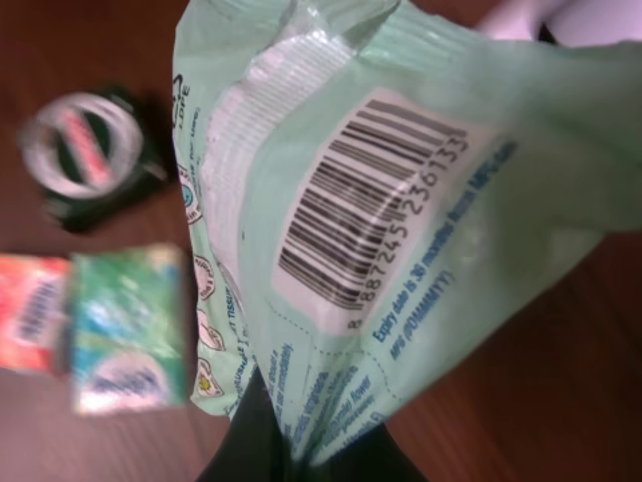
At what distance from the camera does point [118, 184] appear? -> 212 millimetres
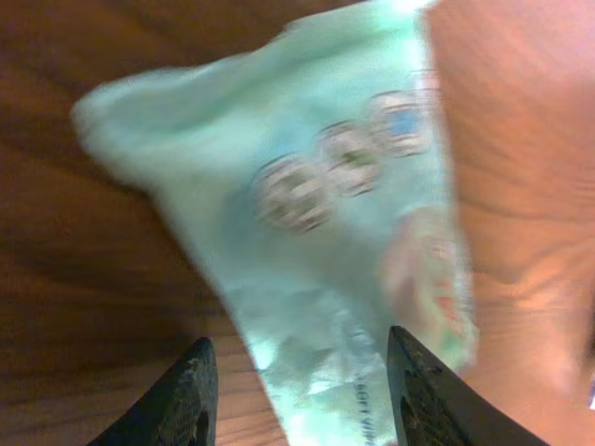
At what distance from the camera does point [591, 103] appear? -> 290 millimetres
